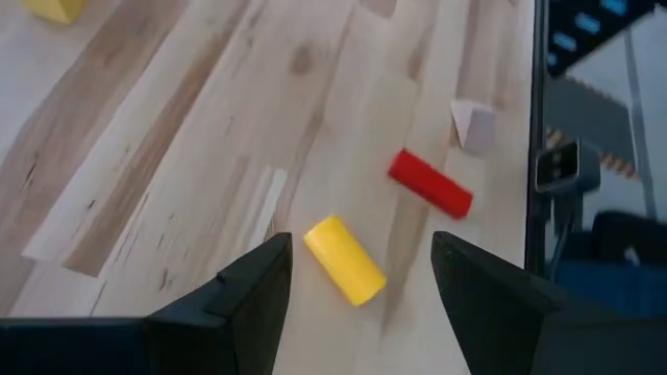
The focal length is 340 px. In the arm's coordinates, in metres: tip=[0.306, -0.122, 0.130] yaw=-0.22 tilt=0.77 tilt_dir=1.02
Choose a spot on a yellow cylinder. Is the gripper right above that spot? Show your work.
Yellow cylinder: pixel (357, 276)
Going straight down, the gripper lands at: (290, 288)
Gap right in the picture ≈ 0.040 m
Gap up in the picture ≈ 0.007 m
Picture right, in the arm's axes = (cos(yaw), sin(yaw)) = (cos(-0.22), sin(-0.22)) = (0.976, -0.218)
Picture up, in the arm's axes = (-sin(yaw), cos(yaw)) = (0.218, 0.976)
Move = gap right * picture right + gap up * picture up = 0.040 * (0.976, -0.218) + 0.007 * (0.218, 0.976) = (0.041, -0.002) m
Goal = tip + move = (0.306, -0.122) + (0.041, -0.002) = (0.347, -0.124) m
Distance to move = sqrt(0.041^2 + (-0.002)^2) = 0.041 m
Lined up (within 0.02 m)? 0.041 >= 0.02, so no
